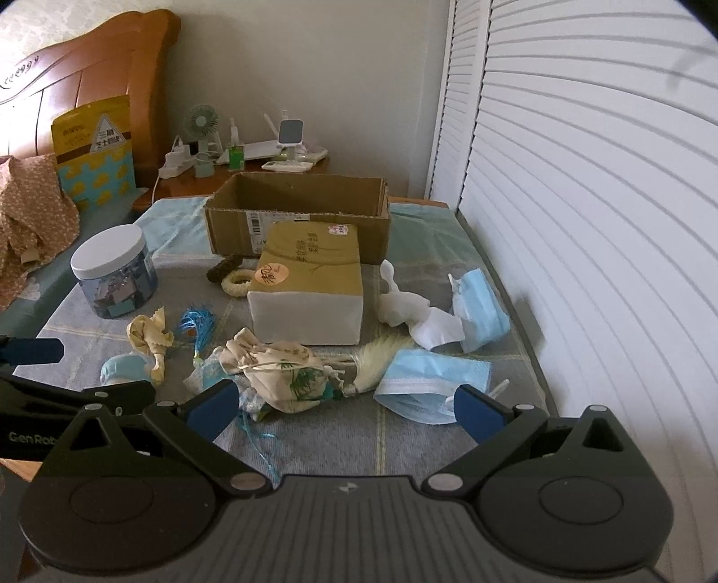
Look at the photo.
- What's the distance from my viewpoint to the point at (79, 203)?
(A) 66.8 cm
(B) 43.9 cm
- (A)
- The point at (553, 527) — depth?
(A) 2.0 cm
(B) 3.8 cm
(C) 14.4 cm
(D) 7.4 cm
- (B)
- Tell me the distance from the viewpoint to the point at (595, 201).
(A) 21.6 cm
(B) 11.9 cm
- (A)
